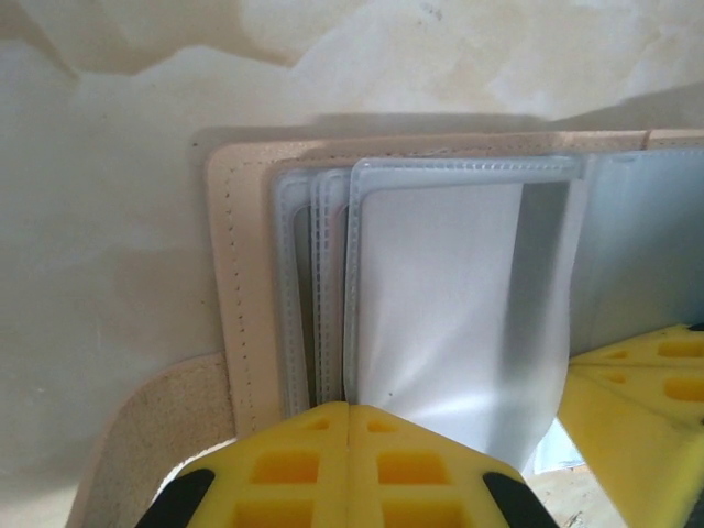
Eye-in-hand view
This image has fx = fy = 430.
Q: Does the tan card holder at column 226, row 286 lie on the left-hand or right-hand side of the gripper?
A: left
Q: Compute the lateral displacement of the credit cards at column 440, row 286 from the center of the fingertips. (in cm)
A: right by 2.0
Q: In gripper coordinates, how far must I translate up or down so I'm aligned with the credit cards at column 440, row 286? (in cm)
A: up by 2.7
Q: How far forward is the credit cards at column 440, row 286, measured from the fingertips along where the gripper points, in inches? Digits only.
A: 0.5
